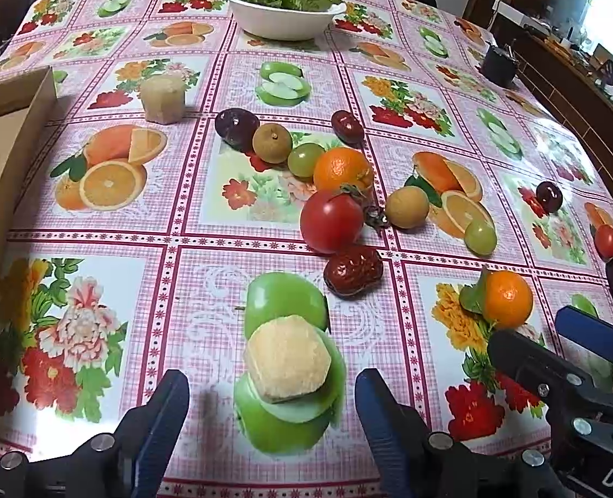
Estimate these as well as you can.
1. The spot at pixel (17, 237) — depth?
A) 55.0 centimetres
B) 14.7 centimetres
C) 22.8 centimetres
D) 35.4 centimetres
B
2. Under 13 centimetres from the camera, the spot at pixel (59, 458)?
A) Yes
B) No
A
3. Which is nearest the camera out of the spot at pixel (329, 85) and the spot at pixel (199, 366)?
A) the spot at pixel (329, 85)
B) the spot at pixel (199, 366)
B
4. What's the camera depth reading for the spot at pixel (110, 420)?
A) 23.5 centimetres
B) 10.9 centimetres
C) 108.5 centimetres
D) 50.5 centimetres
B
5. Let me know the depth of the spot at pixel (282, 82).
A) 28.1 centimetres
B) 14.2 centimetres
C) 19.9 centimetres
A
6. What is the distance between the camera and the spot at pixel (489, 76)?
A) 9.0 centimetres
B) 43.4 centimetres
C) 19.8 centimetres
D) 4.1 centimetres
B
